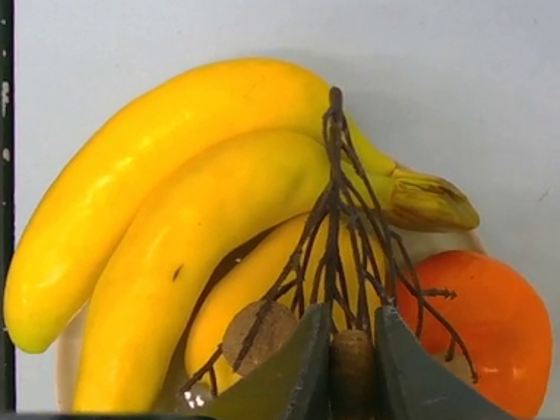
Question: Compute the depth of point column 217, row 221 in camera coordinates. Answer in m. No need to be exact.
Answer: 0.20 metres

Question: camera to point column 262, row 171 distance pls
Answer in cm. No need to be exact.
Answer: 21 centimetres

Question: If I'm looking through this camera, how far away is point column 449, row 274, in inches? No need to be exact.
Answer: 9 inches

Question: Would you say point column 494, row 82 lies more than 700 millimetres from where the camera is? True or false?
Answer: false

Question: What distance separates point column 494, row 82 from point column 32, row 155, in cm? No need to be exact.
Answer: 22 centimetres

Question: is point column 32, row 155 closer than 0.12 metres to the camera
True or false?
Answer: false

